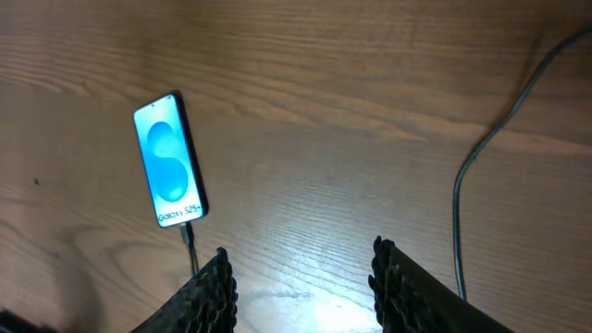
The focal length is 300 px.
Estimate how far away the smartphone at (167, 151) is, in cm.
37.5
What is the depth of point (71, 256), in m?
0.453
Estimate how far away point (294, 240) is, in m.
0.327
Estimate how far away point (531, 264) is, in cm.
25.3
